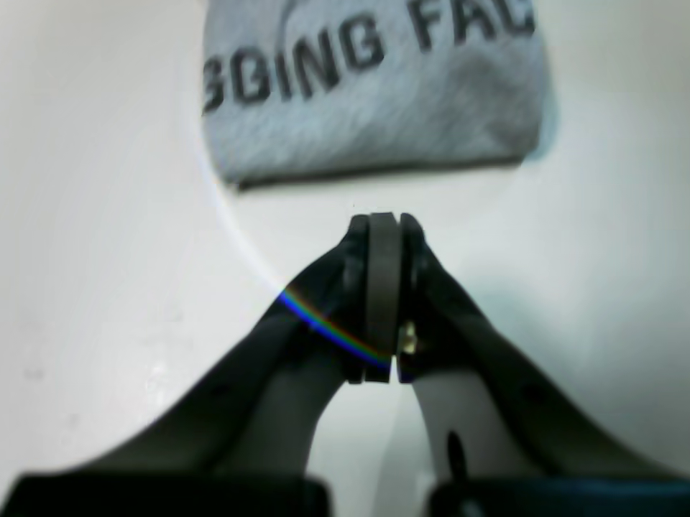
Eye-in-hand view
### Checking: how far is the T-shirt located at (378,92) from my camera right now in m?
0.212 metres or so.

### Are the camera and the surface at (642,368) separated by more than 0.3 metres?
No.

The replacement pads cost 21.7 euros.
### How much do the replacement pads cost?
21.7 euros

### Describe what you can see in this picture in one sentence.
A folded grey piece of fabric with dark printed letters lies on a white surface, with the two black fingers of a gripper reaching in from the bottom.

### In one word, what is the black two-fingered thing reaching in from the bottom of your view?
Gripper

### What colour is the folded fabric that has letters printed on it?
The folded fabric is grey.

